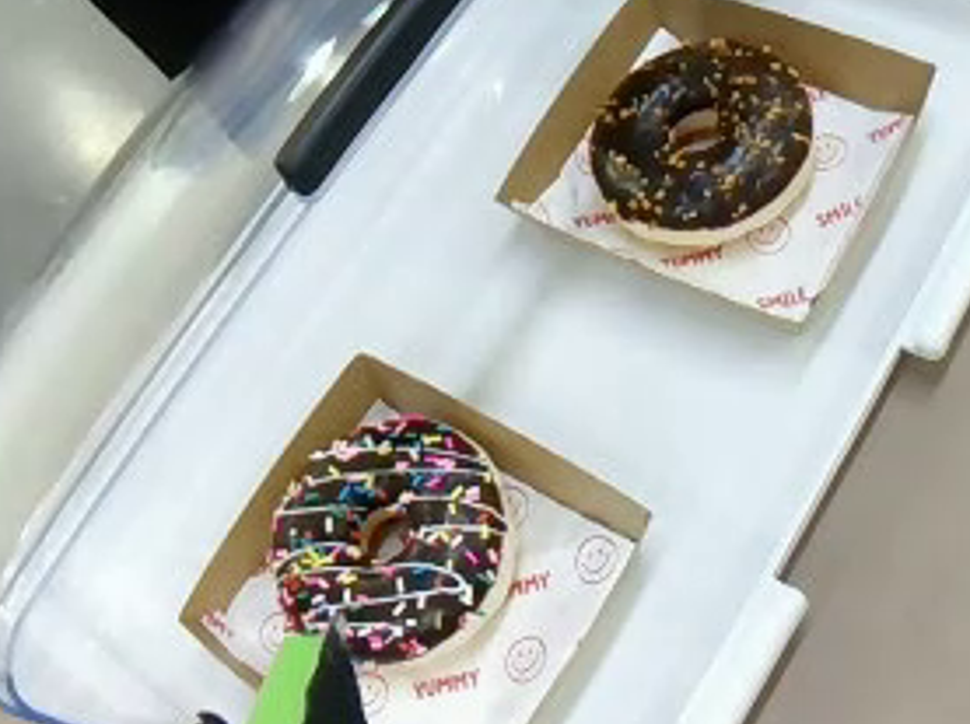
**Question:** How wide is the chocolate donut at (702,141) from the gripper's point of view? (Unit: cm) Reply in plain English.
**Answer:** A grasp on the chocolate donut at (702,141) requires a jaw opening of about 9.2cm.

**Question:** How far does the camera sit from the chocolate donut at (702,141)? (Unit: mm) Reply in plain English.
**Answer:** From where the picture was taken, the chocolate donut at (702,141) is about 511mm away.

